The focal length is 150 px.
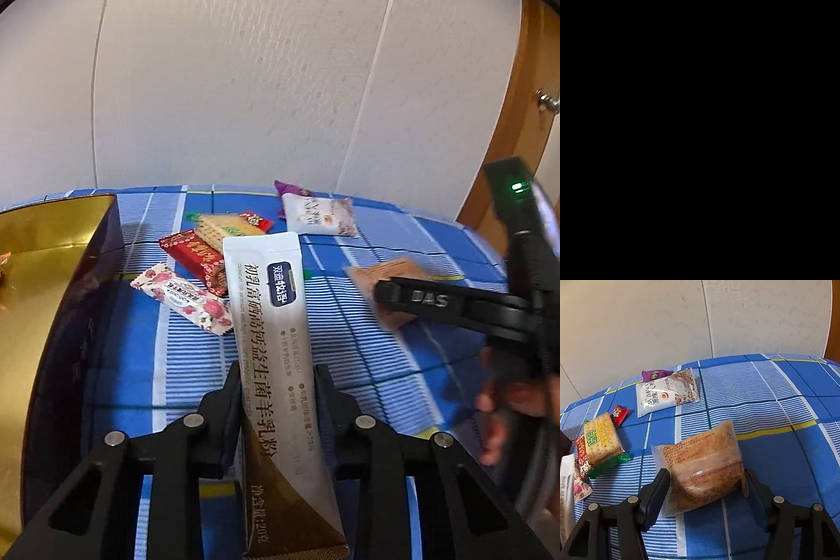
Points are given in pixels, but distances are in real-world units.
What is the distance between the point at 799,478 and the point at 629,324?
0.372 m

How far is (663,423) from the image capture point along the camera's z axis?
0.580ft

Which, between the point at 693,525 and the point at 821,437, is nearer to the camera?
the point at 693,525

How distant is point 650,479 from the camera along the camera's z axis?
12.9 centimetres

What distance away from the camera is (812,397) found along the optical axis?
0.543 feet

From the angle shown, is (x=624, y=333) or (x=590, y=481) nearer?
(x=590, y=481)

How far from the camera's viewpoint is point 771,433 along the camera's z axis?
14.1 cm

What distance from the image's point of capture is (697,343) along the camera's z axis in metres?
0.283

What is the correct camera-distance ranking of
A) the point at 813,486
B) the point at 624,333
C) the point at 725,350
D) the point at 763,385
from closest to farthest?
the point at 813,486, the point at 763,385, the point at 624,333, the point at 725,350

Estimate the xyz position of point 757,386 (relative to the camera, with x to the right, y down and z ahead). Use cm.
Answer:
(8.3, -5.1, 19.5)

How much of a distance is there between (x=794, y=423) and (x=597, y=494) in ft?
0.830

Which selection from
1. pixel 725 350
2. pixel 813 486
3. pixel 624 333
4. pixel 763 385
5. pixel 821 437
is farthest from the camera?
pixel 725 350

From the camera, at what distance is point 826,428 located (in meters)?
0.128

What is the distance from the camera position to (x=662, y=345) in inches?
10.89

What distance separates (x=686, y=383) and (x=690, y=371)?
0.073ft

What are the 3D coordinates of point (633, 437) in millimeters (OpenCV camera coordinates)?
(-86, 21, 171)

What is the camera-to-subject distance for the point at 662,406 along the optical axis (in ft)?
0.619

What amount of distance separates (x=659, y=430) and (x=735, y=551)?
0.494ft

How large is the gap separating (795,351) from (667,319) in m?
0.328

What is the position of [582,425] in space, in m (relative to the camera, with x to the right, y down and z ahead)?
(-0.235, 0.004, 0.216)

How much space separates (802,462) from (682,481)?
11.6 centimetres

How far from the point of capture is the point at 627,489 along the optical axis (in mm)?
124

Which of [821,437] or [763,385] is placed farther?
[763,385]
